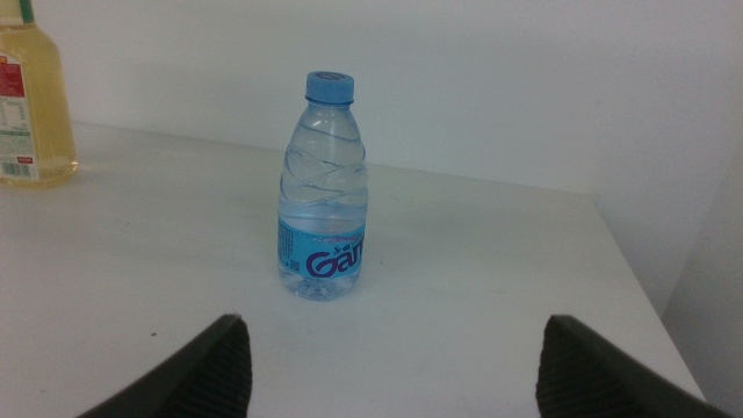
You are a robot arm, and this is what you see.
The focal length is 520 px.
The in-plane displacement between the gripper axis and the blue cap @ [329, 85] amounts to 35 mm to the left and 27 mm up.
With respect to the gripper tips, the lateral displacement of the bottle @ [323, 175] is 41 mm to the left.
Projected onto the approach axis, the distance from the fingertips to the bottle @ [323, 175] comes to 247 mm.
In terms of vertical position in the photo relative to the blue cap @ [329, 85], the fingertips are further down.
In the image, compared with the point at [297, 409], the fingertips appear higher.
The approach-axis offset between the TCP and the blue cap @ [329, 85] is 253 mm.
